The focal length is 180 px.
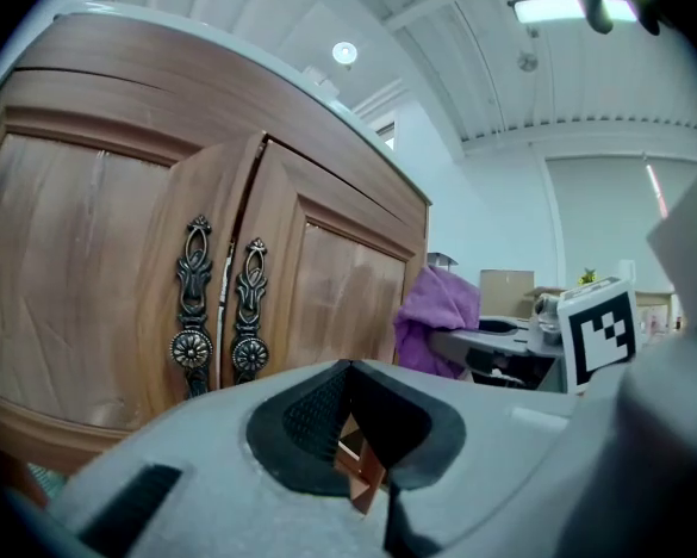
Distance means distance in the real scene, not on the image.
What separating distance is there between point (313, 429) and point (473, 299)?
0.198m

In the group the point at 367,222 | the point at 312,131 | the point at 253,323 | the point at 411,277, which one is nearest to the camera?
the point at 253,323

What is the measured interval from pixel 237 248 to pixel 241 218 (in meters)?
0.020

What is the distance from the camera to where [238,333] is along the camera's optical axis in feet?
0.351

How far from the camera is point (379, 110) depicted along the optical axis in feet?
10.857

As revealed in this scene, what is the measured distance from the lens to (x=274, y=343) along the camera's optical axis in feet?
0.419

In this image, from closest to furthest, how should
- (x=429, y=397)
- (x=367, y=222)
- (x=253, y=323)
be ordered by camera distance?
1. (x=429, y=397)
2. (x=253, y=323)
3. (x=367, y=222)

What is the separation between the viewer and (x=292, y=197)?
0.429ft

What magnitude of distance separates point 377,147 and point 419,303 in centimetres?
19.7

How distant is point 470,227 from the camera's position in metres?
1.983

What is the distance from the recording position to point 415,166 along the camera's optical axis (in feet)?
8.652

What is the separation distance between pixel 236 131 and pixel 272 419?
168mm

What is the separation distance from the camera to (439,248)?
7.327 feet

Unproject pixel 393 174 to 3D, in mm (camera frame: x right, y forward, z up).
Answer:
(64, 229, 148)

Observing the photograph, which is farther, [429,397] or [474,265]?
[474,265]

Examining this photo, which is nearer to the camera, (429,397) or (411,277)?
(429,397)

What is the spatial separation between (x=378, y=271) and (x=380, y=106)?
16.766 feet

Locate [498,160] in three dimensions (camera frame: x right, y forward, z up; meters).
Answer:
(2.033, 1.719, 1.594)

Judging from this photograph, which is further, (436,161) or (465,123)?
(436,161)

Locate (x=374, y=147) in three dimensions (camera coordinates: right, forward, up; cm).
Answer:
(3.3, 19.4, 16.6)

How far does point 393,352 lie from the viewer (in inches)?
9.94

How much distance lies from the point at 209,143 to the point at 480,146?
10.387 ft

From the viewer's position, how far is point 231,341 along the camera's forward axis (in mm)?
104
